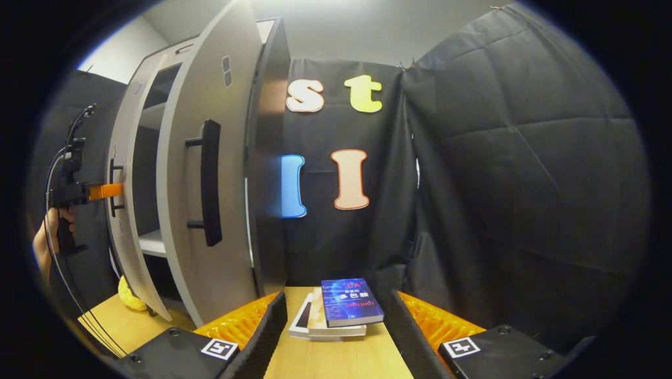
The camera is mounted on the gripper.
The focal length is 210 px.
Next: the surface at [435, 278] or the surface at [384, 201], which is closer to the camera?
surface at [435, 278]
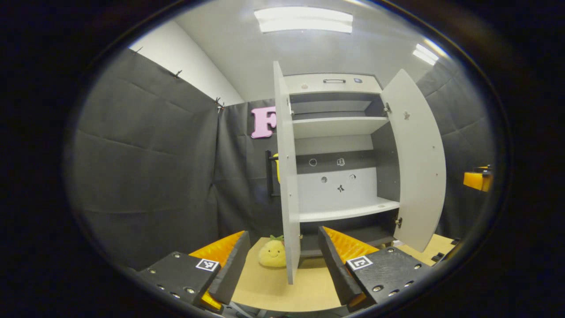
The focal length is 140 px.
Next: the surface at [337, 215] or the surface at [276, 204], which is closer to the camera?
surface at [337, 215]
